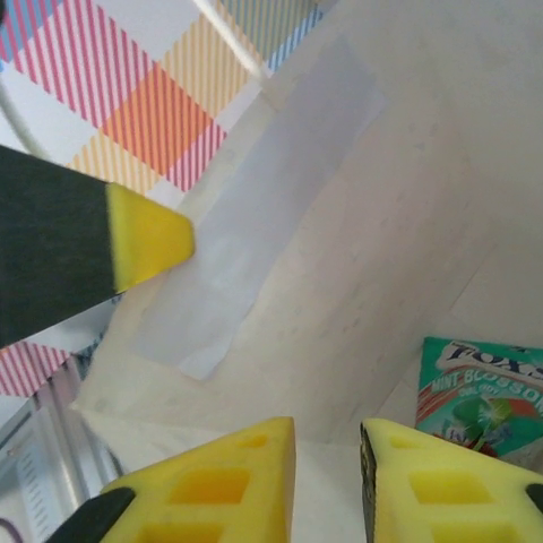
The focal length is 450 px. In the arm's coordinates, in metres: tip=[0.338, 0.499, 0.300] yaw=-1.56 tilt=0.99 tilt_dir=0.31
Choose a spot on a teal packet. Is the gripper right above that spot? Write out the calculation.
Teal packet: at (507, 398)
Going straight down, the gripper lands at: (484, 477)
Error right in the picture: about 0.027 m
Error up in the picture: about 0.050 m
Picture right, in the arm's axes = (cos(yaw), sin(yaw)) = (cos(-1.56), sin(-1.56)) = (0.011, -1.000)
Picture up, in the arm's axes = (-sin(yaw), cos(yaw)) = (1.000, 0.011)
Move = error right * picture right + error up * picture up = 0.027 * (0.011, -1.000) + 0.050 * (1.000, 0.011) = (0.050, -0.026) m
New position = tip + move = (0.338, 0.499) + (0.050, -0.026) = (0.388, 0.473) m
Distance to move = sqrt(0.050^2 + (-0.026)^2) = 0.056 m
Lined up (within 0.02 m)? 0.056 >= 0.02, so no
